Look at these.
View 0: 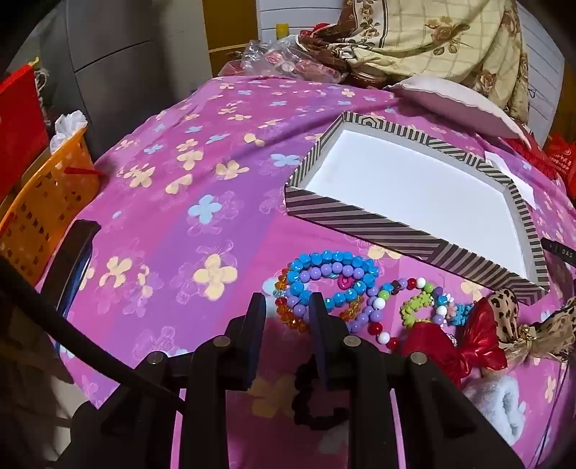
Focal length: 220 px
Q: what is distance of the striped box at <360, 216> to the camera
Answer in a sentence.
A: The scene depth at the striped box at <360, 216> is 17.8 cm.
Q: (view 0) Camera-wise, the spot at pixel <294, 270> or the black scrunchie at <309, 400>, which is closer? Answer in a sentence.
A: From the camera's viewpoint, the closer of the spot at pixel <294, 270> and the black scrunchie at <309, 400> is the black scrunchie at <309, 400>.
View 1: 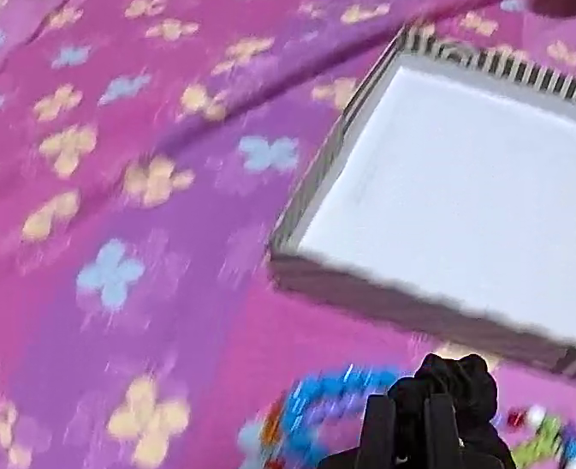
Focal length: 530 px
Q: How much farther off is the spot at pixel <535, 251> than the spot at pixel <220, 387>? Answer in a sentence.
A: The difference in camera distance, the spot at pixel <535, 251> minus the spot at pixel <220, 387>, is 4.2 cm.
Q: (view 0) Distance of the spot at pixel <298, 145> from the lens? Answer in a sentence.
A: Looking through the camera, the spot at pixel <298, 145> is about 31.0 cm away.
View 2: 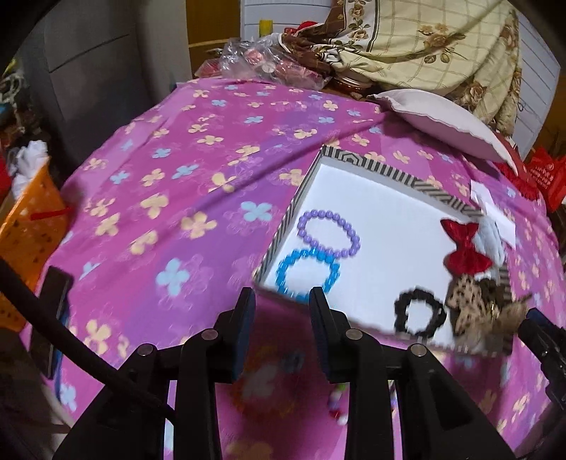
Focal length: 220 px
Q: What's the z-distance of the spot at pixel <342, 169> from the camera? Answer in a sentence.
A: The range from the camera to the spot at pixel <342, 169> is 31.4 cm.
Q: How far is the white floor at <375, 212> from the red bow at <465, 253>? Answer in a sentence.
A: Between the white floor at <375, 212> and the red bow at <465, 253>, the distance is 14.7 cm.
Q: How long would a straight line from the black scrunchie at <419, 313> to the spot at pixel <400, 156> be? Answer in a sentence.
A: The actual distance between the black scrunchie at <419, 313> and the spot at pixel <400, 156> is close to 31.0 cm.
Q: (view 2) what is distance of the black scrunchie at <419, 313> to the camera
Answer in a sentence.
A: The camera is separated from the black scrunchie at <419, 313> by 19.5 cm.
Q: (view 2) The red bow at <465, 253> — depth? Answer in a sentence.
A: Measured from the camera, the red bow at <465, 253> is 22.0 cm away.
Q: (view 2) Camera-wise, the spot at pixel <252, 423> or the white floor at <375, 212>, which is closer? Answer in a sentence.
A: Checking the spot at pixel <252, 423> against the white floor at <375, 212>, the one with less depth is the spot at pixel <252, 423>.
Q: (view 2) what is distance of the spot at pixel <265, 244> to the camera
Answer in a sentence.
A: The scene depth at the spot at pixel <265, 244> is 23.8 cm.
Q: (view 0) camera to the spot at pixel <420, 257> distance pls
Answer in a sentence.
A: The depth of the spot at pixel <420, 257> is 18.1 cm.
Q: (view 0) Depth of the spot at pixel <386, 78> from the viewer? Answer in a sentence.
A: The spot at pixel <386, 78> has a depth from the camera of 61.6 cm.
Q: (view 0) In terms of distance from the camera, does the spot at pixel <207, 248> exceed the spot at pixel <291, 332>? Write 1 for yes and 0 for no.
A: 1
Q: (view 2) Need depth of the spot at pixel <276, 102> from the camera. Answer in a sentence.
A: Measured from the camera, the spot at pixel <276, 102> is 46.7 cm away.
